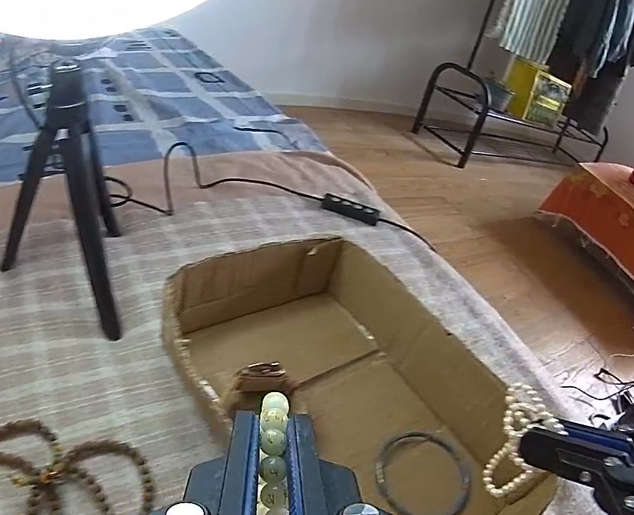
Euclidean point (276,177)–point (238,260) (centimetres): 27
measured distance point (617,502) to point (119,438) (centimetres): 27
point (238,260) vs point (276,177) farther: point (276,177)
